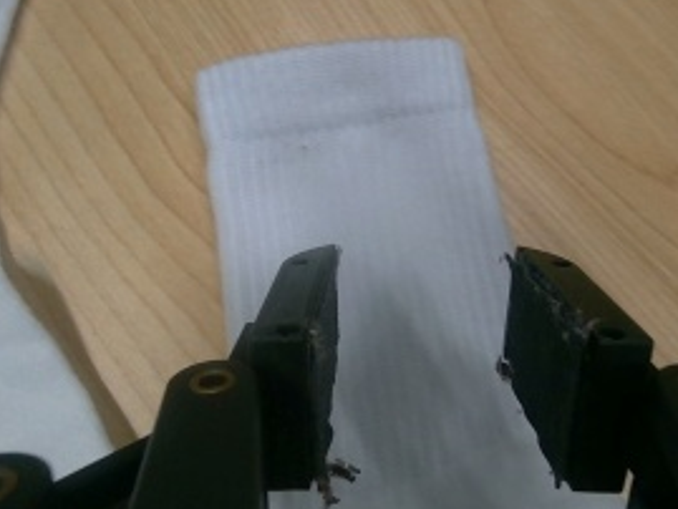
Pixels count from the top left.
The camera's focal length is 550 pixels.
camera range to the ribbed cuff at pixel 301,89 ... 14.6 centimeters
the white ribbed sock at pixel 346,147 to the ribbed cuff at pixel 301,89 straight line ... 2.1 centimeters
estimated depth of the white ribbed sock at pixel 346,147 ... 14.2 centimeters
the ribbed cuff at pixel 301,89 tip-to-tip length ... 7.2 centimeters
